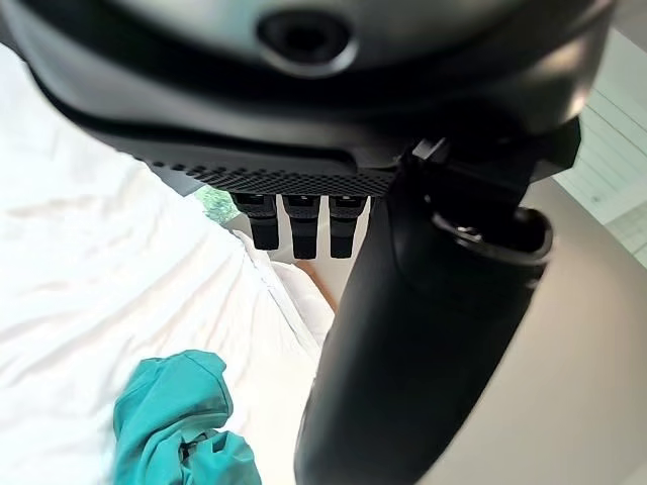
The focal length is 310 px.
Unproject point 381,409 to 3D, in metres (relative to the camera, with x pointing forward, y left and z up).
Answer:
(0.065, -0.009, -0.033)

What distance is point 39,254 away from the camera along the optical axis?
1.069ft

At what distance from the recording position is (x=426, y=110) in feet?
0.157

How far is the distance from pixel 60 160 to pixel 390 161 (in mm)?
571

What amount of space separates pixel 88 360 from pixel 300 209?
0.311 metres

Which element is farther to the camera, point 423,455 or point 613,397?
point 613,397

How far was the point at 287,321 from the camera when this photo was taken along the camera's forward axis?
0.977 meters

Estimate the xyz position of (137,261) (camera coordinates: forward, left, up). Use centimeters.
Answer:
(48.0, 31.2, -1.0)

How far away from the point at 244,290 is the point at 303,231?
0.673 meters

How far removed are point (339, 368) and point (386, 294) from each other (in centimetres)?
2.3

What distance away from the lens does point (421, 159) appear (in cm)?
6.1

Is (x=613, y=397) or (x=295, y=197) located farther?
(x=613, y=397)

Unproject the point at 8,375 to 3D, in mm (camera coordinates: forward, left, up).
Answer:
(239, 261, -96)

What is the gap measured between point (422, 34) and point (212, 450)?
0.375 metres

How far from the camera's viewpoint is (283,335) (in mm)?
884

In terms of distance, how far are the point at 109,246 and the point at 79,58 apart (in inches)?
19.36

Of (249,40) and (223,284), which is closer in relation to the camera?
(249,40)

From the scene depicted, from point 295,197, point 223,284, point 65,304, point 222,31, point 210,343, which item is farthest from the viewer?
point 223,284

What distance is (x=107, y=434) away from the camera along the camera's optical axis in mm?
284

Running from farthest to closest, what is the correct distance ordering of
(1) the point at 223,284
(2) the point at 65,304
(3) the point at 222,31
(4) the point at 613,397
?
(4) the point at 613,397, (1) the point at 223,284, (2) the point at 65,304, (3) the point at 222,31

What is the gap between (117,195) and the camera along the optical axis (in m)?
0.533

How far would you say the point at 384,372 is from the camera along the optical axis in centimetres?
6.1

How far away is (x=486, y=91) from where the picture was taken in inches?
1.79
